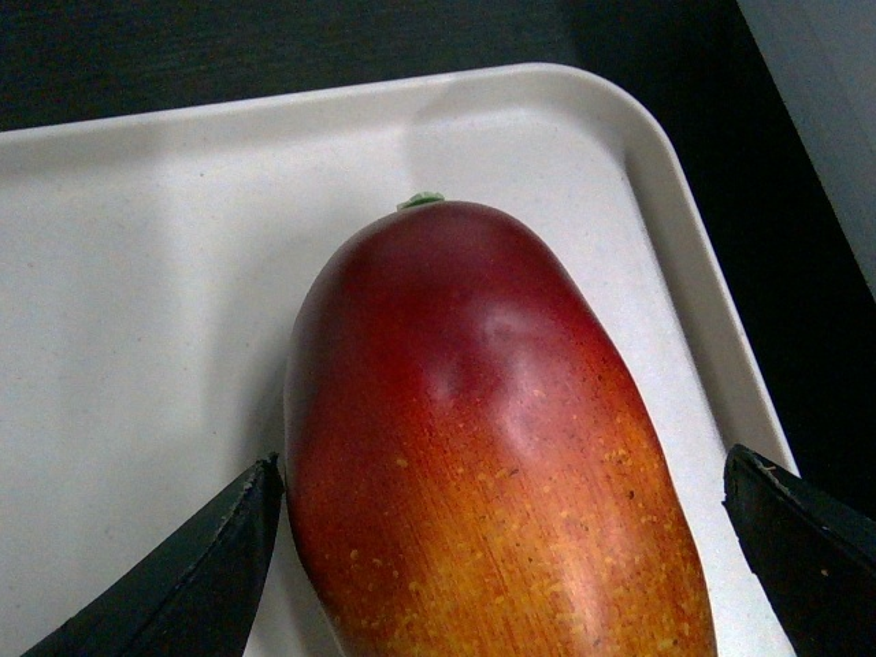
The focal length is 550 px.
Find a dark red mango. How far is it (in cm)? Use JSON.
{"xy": [485, 507], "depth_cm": 7.1}
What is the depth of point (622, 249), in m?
0.14
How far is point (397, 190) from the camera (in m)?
0.14
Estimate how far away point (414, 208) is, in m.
0.10
